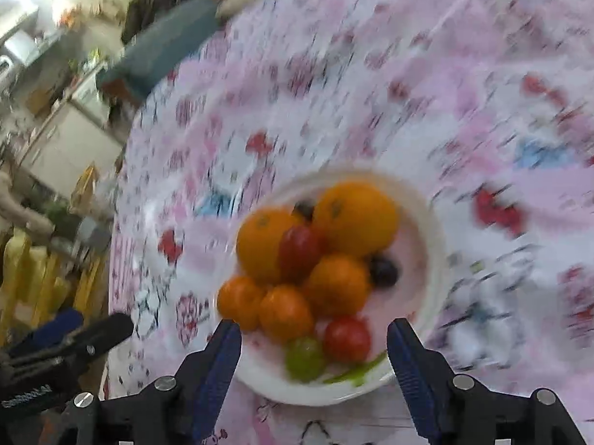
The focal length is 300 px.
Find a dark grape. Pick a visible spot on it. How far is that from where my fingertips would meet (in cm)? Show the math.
Where the fingertips would meet: at (315, 332), depth ≈ 12.9 cm
Dark grape: at (383, 269), depth ≈ 20.7 cm
Ahead = object depth - fingertip depth = 20.7 - 12.9 = 7.8 cm
Right of the fingertips ≈ 4.8 cm
Down from the fingertips ≈ -2.3 cm
Straight-line distance = √(ahead² + right² + down²) = √(7.8² + 4.8² + (-2.3)²) = 9.4 cm
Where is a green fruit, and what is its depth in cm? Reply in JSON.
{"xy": [305, 358], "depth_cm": 19.2}
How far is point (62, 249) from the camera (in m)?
1.096
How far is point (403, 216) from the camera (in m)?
0.220
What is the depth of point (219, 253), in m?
0.291
